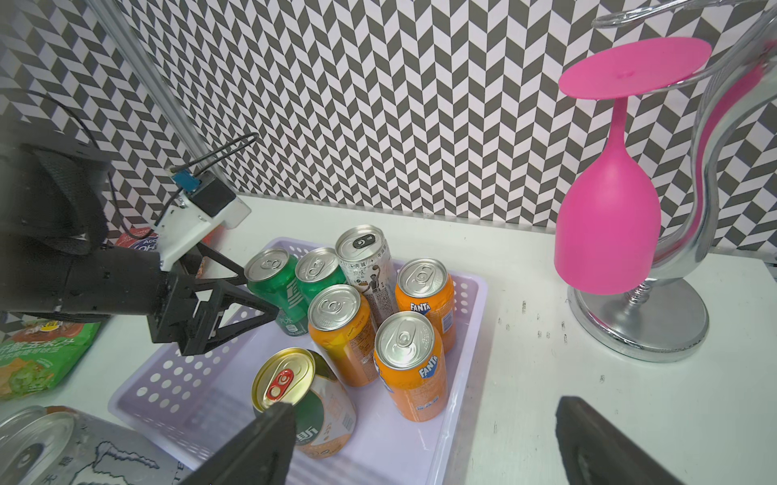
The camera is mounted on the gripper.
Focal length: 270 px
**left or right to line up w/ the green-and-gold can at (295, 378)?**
Left.

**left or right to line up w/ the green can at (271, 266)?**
Left.

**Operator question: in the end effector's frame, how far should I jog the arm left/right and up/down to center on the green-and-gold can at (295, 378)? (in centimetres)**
Left: 9.9 cm, down: 10.5 cm.

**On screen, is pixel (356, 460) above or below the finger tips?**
Below.

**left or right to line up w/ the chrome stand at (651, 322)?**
Right.

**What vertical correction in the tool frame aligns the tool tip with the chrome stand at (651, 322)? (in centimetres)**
Down: 12.4 cm.

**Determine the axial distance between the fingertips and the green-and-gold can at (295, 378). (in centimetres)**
Approx. 10.0 cm.

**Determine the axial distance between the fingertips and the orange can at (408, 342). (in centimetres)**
Approx. 11.7 cm.

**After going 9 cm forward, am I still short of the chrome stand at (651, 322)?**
Yes.

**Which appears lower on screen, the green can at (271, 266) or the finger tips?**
The finger tips.

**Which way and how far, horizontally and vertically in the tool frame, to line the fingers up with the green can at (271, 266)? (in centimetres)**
Left: 17.1 cm, down: 7.3 cm.

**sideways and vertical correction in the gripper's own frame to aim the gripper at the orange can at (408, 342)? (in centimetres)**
Left: 0.2 cm, down: 8.3 cm.

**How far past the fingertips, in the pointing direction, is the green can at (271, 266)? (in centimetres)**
Approx. 22.4 cm.

